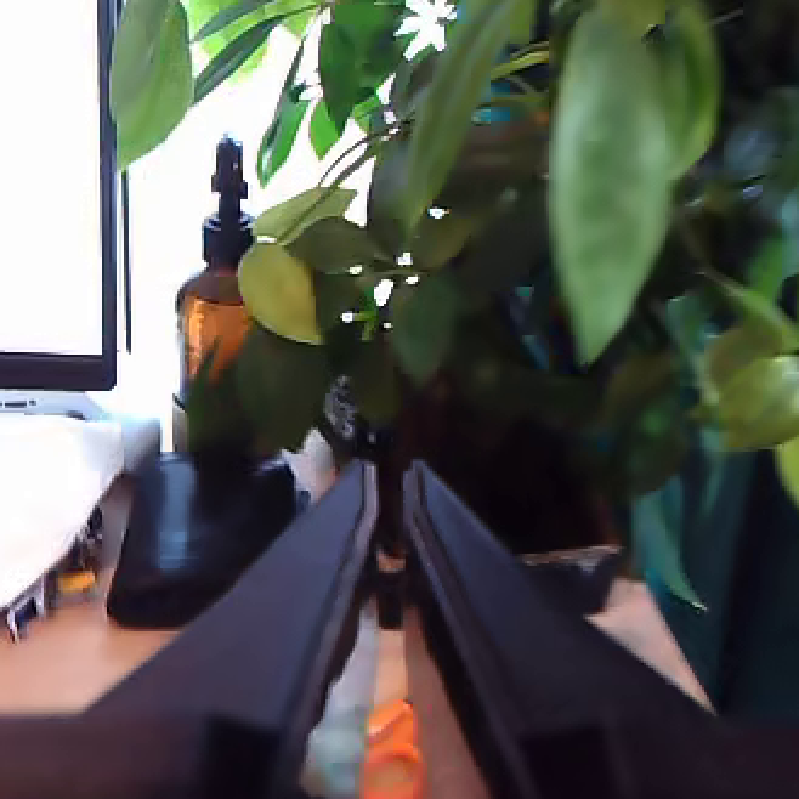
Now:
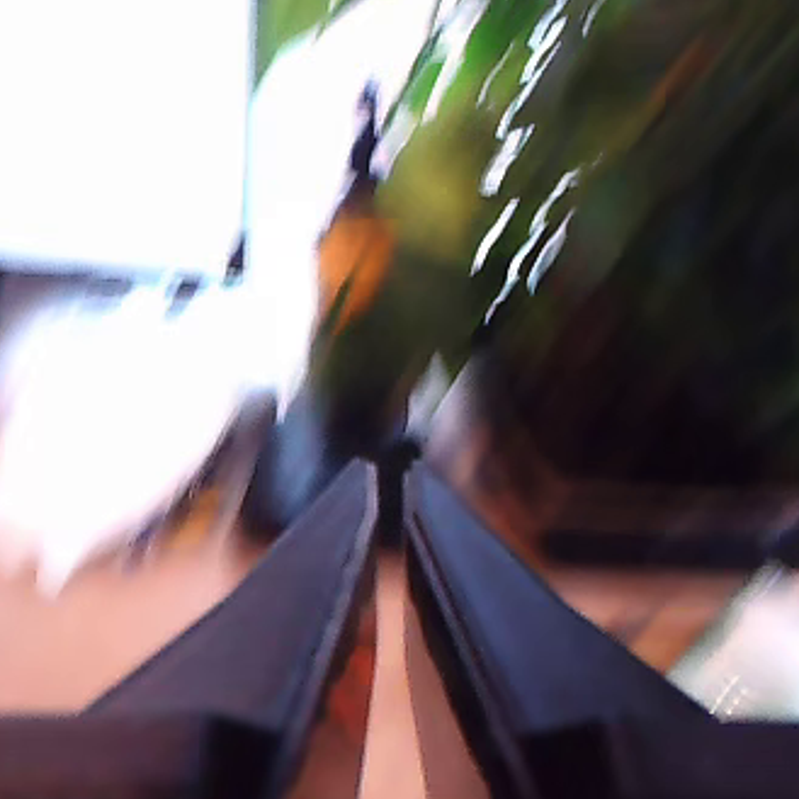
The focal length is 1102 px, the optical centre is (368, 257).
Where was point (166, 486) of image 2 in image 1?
[55, 542]
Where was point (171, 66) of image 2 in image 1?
[36, 178]
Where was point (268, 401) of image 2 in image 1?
[149, 438]
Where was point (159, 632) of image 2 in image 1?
[50, 684]
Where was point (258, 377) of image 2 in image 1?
[139, 419]
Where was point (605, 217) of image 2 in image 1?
[432, 315]
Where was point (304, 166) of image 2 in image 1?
[174, 223]
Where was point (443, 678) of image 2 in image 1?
on the gripper
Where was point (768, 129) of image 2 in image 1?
hidden
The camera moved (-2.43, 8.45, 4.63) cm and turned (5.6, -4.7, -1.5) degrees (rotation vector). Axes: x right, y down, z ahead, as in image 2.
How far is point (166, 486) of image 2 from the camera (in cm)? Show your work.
Match in image 1: (55, 542)
Lens distortion: small
With the camera's turn undone = (55, 542) rotated by (-5.6, 4.7, 1.5) degrees = (134, 646)
Disparity in y = 646 − 486 = 160 px
Pixels from centre = 646 − 257 = 389 px
Depth = (focal length × move down − pixels from centre × move ahead) / disparity = (1102 × 8.45 − 389 × 4.63) / 160 = (9311.9 − 1801.07) / 160 = 7510.83 / 160 = 46.9 cm
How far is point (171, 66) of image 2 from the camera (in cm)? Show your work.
Match in image 1: (36, 178)
Lens distortion: small
With the camera's turn undone = (36, 178) rotated by (-5.6, 4.7, 1.5) degrees = (134, 279)
Disparity in y = 279 − 66 = 213 px
Pixels from centre = 279 − 257 = 22 px
Depth = (focal length × move down − pixels from centre × move ahead) / disparity = (1102 × 8.45 − 22 × 4.63) / 213 = (9311.9 − 101.86) / 213 = 9210.04 / 213 = 43.2 cm
